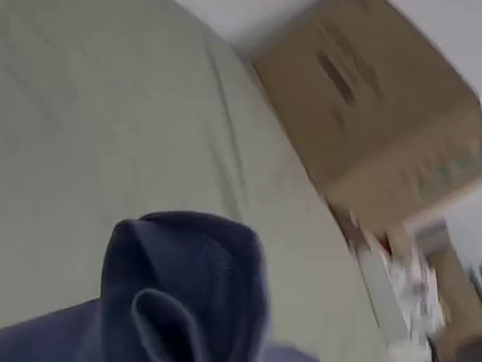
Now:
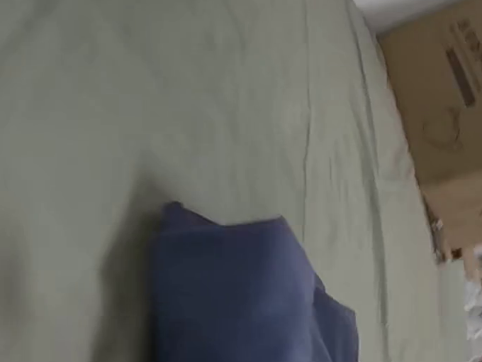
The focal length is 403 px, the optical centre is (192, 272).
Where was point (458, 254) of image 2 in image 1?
[383, 239]
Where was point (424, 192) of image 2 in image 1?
[324, 194]
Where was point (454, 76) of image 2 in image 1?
[328, 73]
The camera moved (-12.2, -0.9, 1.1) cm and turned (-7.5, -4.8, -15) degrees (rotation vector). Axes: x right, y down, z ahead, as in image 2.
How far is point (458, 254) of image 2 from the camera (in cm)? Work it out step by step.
In image 1: (383, 239)
Lens distortion: too large to triangulate
Depth by eye ≈ 119.9 cm
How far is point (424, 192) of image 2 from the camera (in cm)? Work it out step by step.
In image 1: (324, 194)
Lens distortion: too large to triangulate
Depth by eye ≈ 91.9 cm
